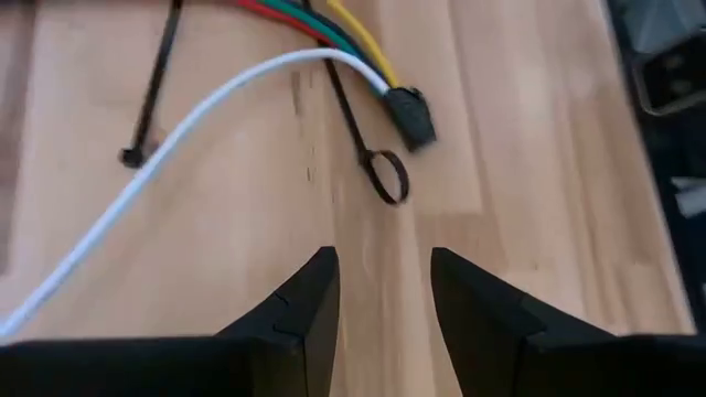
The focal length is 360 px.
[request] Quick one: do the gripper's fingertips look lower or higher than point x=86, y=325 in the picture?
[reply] higher
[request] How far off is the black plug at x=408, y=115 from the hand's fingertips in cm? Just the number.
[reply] 10.8
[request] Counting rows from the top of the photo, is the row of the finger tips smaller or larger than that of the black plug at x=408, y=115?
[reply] larger
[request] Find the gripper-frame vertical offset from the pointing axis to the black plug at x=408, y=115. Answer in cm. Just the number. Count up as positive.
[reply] 3.4
